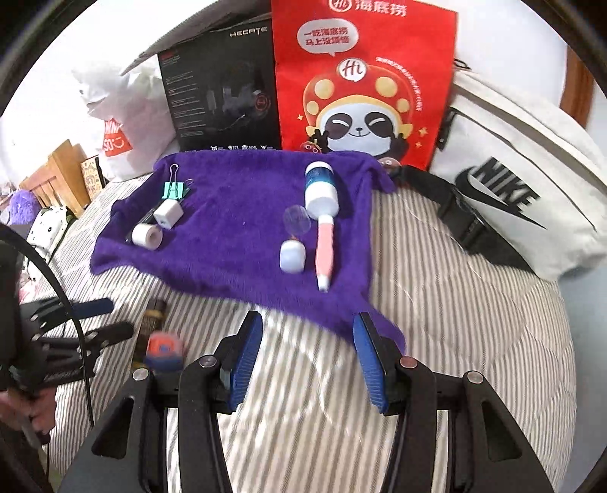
<question>farther from camera: the black box near (224, 99) or the small pink jar near (165, 351)?</question>
<answer>the black box</answer>
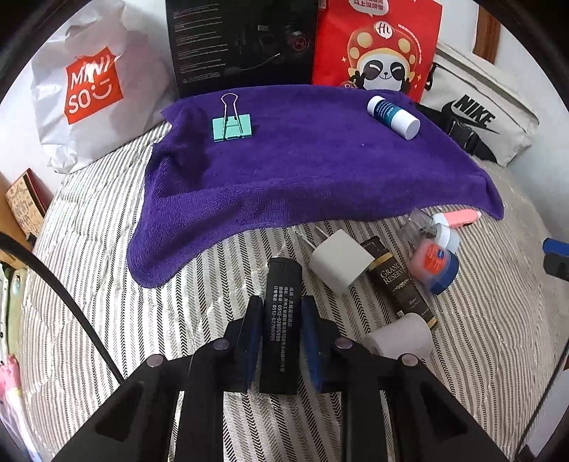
<question>farther from camera: the striped bedspread near (106, 320) or the green binder clip near (232, 125)?</question>
<answer>the green binder clip</answer>
